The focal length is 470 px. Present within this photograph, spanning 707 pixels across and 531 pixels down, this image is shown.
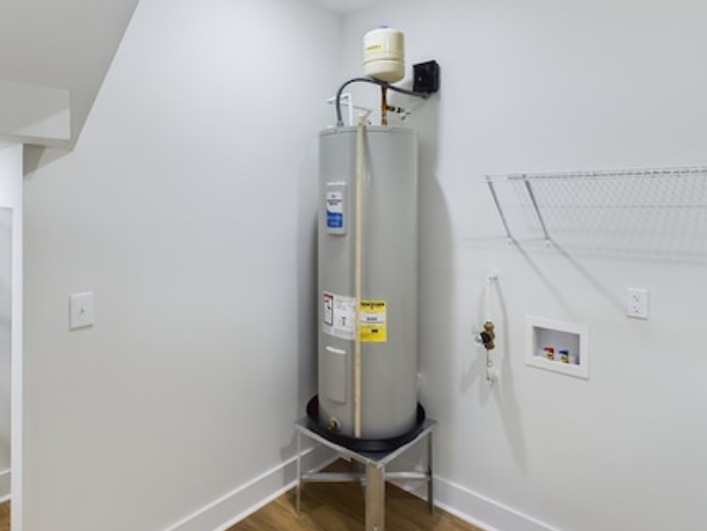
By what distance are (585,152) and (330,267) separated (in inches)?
43.7

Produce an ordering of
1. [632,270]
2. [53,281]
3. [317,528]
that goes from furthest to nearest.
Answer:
[317,528], [632,270], [53,281]

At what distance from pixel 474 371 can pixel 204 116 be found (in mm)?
1625

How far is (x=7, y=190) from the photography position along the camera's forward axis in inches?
57.3

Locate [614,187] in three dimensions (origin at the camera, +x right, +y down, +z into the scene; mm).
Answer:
(956, -299, 1797)

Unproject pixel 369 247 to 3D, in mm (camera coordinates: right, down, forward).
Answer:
(60, -83, 1983)

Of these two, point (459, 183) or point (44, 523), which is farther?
point (459, 183)

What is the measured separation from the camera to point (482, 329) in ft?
7.06

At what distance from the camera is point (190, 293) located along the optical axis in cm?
190

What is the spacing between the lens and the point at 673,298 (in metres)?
1.74

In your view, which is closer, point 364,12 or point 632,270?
point 632,270

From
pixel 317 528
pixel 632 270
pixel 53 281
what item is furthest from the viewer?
pixel 317 528

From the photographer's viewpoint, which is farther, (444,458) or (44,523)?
(444,458)

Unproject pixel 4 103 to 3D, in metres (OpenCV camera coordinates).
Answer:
(-0.93, -0.43, 1.14)

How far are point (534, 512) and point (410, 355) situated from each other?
800 millimetres

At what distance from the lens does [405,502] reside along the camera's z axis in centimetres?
238

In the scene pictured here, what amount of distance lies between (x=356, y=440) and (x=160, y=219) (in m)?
1.22

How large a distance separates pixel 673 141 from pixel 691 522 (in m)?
1.30

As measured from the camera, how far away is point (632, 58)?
1.72m

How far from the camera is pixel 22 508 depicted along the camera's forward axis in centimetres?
149

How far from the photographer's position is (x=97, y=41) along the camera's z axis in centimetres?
116

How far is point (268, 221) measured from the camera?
2.19 metres

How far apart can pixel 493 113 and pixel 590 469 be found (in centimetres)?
147
